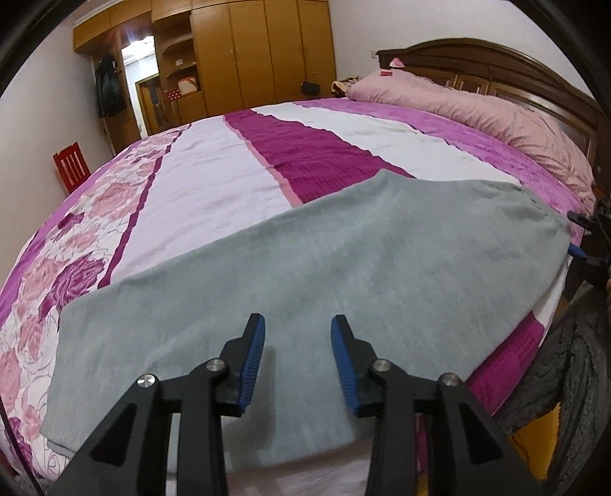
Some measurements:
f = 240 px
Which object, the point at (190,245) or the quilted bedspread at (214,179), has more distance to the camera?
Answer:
quilted bedspread at (214,179)
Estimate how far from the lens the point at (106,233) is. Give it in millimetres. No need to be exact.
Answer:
258
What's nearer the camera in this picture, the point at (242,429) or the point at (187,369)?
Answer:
point at (242,429)
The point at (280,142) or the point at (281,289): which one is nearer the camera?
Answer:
point at (281,289)
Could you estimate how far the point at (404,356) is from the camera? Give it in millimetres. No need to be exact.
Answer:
114
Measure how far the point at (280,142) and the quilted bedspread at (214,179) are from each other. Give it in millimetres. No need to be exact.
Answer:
198
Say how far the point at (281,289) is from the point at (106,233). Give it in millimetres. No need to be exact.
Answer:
289
